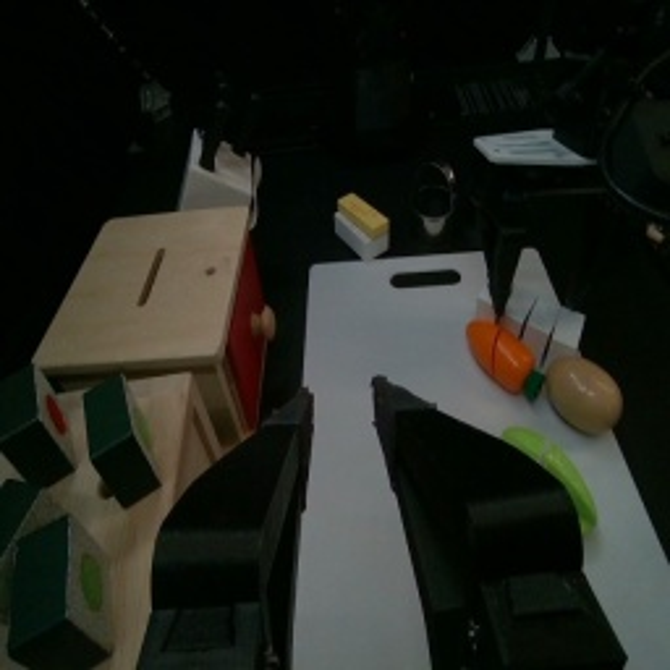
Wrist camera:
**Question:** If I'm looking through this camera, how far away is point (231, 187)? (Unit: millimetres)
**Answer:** It's roughly 412 millimetres from the lens.

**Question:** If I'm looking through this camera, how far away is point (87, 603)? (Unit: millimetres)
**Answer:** It's roughly 164 millimetres from the lens.

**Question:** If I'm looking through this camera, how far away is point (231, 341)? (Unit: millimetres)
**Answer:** It's roughly 323 millimetres from the lens.

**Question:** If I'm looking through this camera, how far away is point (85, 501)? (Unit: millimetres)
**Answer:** It's roughly 219 millimetres from the lens.

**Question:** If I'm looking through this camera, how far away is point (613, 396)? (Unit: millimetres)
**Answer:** It's roughly 342 millimetres from the lens.

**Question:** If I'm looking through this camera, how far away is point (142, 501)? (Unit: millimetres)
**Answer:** It's roughly 216 millimetres from the lens.

